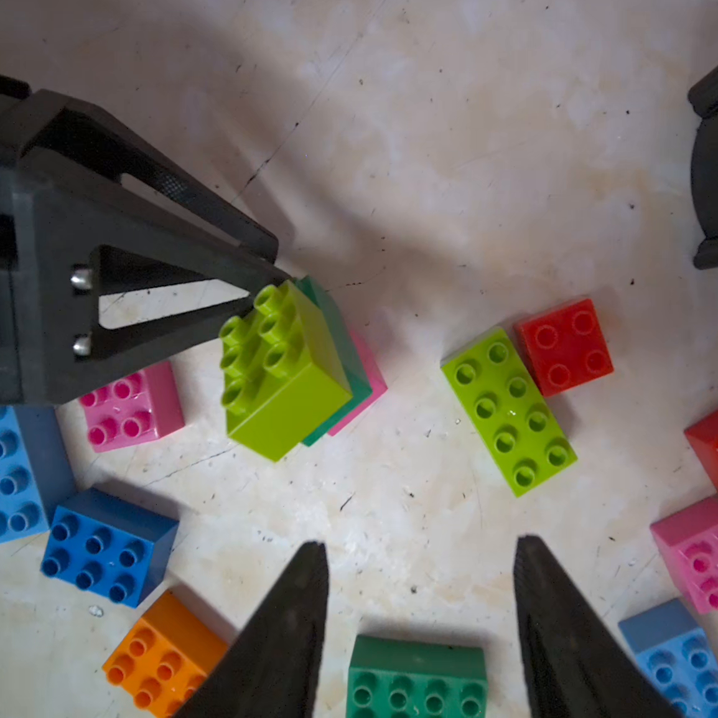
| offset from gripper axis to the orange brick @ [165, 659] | 0.115 m left and 0.120 m down |
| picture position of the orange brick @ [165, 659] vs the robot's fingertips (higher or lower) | lower |
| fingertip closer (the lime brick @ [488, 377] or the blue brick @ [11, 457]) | the lime brick |
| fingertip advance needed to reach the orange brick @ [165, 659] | 0.046 m |
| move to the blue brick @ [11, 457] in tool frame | 0.185 m left, 0.042 m down and 0.084 m forward |
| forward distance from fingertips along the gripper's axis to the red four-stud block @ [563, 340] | 0.099 m |
